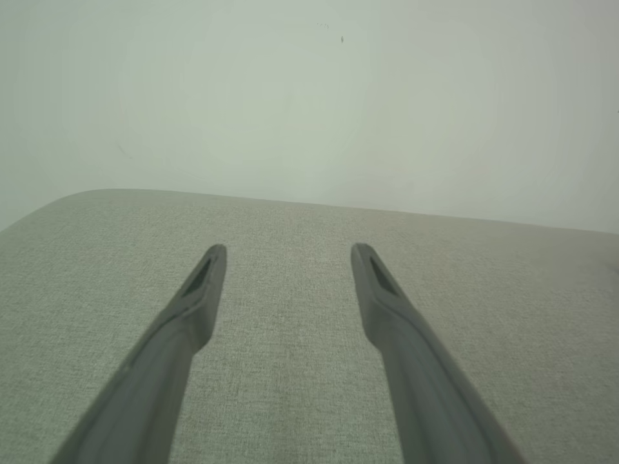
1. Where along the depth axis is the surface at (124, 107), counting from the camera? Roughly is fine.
559 mm
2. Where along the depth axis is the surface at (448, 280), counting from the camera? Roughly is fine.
331 mm
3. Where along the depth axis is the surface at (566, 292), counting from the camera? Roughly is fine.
341 mm
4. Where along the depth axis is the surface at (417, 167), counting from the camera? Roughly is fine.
649 mm
